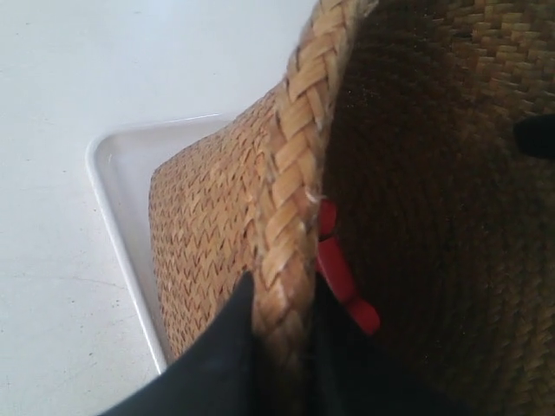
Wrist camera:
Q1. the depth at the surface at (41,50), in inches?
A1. ~14.2 inches

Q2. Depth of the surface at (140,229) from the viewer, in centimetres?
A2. ~33.6 centimetres

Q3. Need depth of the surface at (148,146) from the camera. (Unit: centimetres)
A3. ~37.2 centimetres

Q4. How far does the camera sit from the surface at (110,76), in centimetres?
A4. ~38.4 centimetres

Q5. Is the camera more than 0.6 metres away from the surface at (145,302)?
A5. No

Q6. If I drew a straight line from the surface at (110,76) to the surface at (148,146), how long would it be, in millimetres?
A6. ~74 millimetres

